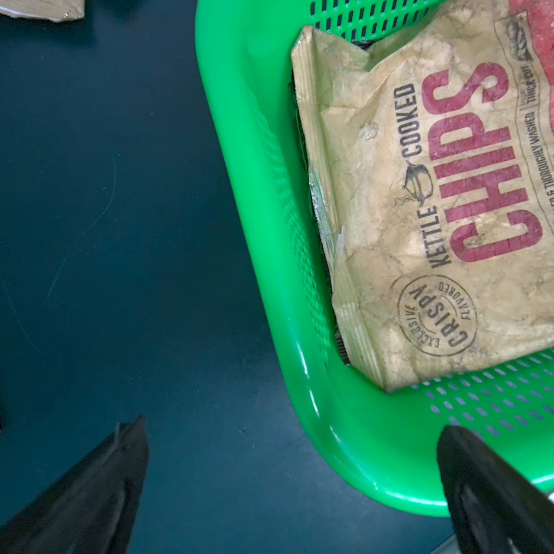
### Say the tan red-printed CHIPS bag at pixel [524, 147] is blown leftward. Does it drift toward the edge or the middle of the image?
The middle.

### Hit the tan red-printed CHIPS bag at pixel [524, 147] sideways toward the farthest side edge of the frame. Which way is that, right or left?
Left.

